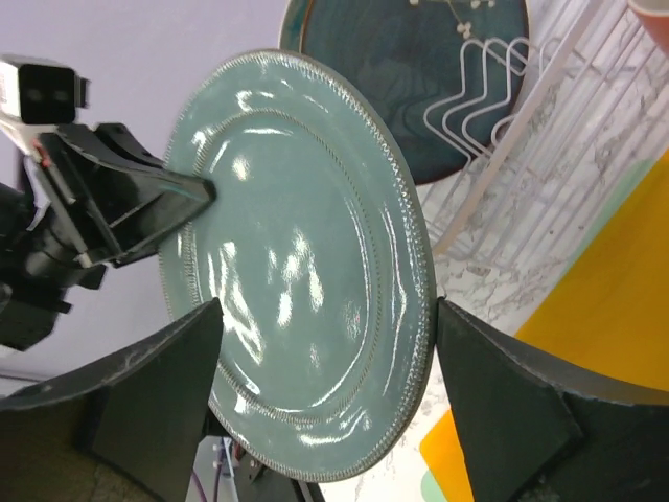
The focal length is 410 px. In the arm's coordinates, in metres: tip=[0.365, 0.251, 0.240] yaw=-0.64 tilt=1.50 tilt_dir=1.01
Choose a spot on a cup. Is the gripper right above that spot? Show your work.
Cup: at (653, 26)
Spot straight below the gripper: (376, 326)
Gap right in the image ≈ 0.130 m
Gap up in the image ≈ 0.163 m
Image right, in the arm's axes = (cos(yaw), sin(yaw)) = (cos(-0.64), sin(-0.64)) = (0.802, -0.597)
Image up, in the arm's axes = (-sin(yaw), cos(yaw)) = (0.597, 0.802)
Move = gap right × image right + gap up × image up = 0.130 × (0.802, -0.597) + 0.163 × (0.597, 0.802) = (0.202, 0.053) m
Goal = tip + move = (0.365, 0.251) + (0.202, 0.053) = (0.567, 0.304) m
Distance to move = √(0.202² + 0.053²) = 0.209 m
Lined up (within 0.02 m)? 0.209 ≥ 0.02, so no
